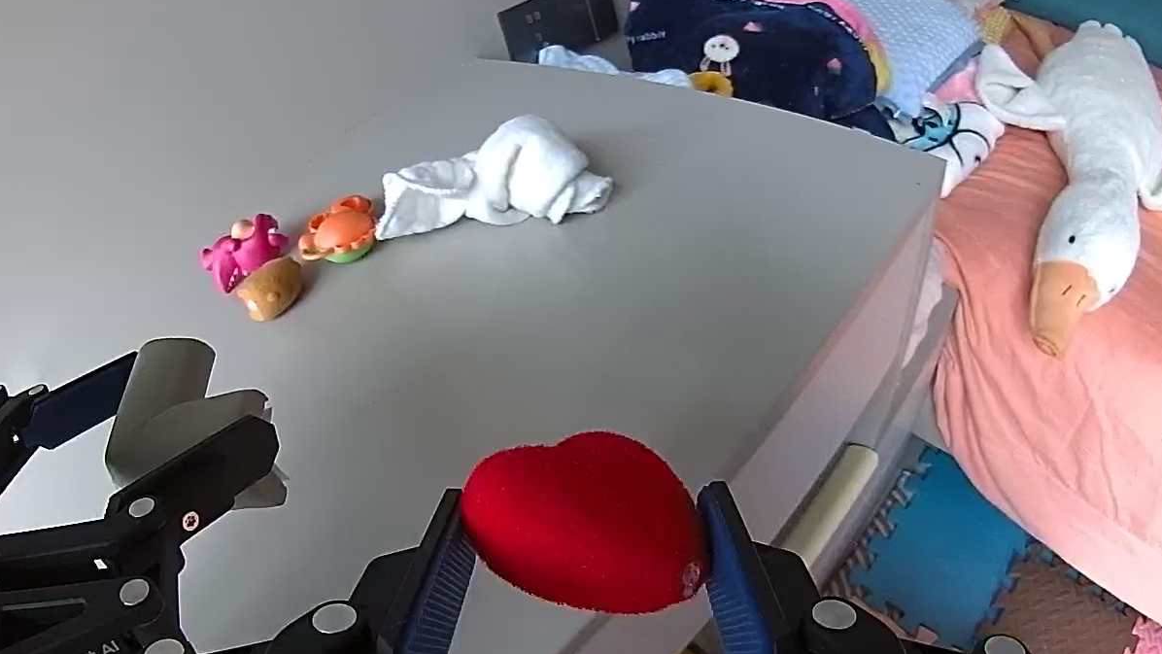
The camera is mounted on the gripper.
**Question:** Not the length, the width: how wide is the red heart-shaped sponge?
**Answer:** Close to 4.1 centimetres.

**Question:** Find the distance between the red heart-shaped sponge and the camera.
**Answer:** Looks like 10.0 centimetres.

